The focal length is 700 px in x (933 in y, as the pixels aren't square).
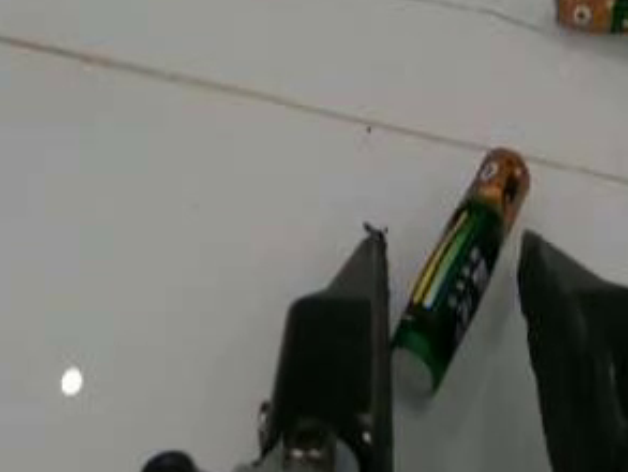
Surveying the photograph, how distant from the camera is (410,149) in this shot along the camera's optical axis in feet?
0.510

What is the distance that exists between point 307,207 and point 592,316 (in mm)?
65

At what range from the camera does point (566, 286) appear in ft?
0.356

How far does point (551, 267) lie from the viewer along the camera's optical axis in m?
0.114

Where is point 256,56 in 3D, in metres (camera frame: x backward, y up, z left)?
(-0.180, 0.034, 0.014)

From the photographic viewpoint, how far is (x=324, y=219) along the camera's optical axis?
14.6 cm

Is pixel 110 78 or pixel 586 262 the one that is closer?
pixel 586 262

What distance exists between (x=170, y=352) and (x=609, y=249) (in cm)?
8.7

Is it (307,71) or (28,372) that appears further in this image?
(307,71)

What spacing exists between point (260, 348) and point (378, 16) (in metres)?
0.085

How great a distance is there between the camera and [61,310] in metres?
0.140

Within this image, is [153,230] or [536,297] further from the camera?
[153,230]

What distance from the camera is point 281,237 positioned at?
144 mm

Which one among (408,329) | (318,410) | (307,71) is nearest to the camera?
(318,410)

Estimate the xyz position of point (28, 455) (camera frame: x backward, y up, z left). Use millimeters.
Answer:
(-123, -28, 49)

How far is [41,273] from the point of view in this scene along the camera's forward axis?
14.6 centimetres

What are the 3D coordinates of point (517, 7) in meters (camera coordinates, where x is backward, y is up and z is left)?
(-0.181, 0.045, -0.054)

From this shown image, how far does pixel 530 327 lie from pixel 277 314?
0.047 m

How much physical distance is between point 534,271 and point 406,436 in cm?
3.1

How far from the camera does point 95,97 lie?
0.579ft

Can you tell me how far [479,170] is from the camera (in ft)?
0.453

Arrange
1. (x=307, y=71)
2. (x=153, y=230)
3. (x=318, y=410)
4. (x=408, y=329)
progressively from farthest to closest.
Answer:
(x=307, y=71)
(x=153, y=230)
(x=408, y=329)
(x=318, y=410)

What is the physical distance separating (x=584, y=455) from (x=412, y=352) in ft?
0.100
